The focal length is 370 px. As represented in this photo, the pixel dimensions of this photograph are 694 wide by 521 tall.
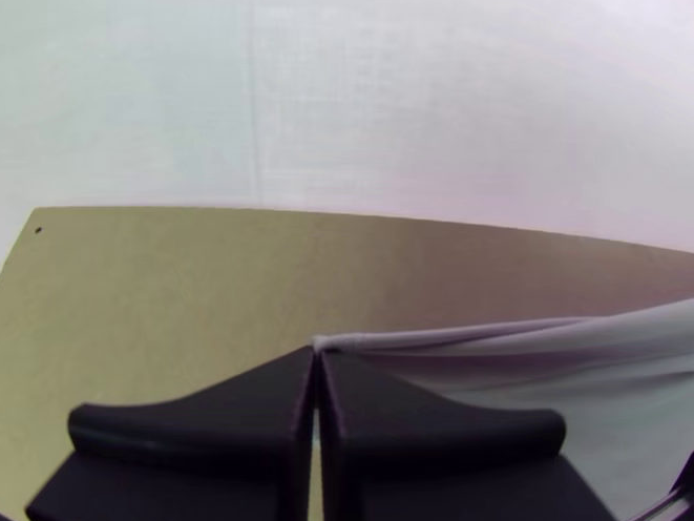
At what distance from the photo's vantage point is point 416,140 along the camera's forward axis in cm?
24.2

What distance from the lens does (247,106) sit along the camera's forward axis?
0.21m

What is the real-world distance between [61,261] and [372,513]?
0.27 m

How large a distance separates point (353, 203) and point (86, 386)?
0.749ft

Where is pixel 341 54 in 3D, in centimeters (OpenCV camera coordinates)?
(-0.1, -12.2, 19.1)

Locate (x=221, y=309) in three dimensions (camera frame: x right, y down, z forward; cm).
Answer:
(-7.3, 2.9, 20.2)

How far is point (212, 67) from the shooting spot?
0.622 feet

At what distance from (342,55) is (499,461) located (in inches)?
8.39

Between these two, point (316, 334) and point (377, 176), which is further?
point (377, 176)

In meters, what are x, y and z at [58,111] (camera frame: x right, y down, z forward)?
(-0.211, -0.112, 0.188)

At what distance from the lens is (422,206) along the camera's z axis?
0.943 feet

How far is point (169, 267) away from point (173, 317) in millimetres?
38

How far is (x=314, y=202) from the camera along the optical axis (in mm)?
279

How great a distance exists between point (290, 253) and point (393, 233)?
73mm

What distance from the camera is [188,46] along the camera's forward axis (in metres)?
0.18

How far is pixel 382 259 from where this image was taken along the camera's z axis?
236mm

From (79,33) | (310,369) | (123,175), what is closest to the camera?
(310,369)

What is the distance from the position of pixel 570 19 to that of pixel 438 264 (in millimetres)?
196

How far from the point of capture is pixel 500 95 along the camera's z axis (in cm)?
21.2

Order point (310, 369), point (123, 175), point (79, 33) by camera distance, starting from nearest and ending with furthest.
point (310, 369)
point (79, 33)
point (123, 175)

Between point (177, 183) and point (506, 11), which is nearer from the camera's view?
point (506, 11)

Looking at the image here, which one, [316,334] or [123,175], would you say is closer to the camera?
[316,334]

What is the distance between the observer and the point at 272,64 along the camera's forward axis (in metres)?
0.19
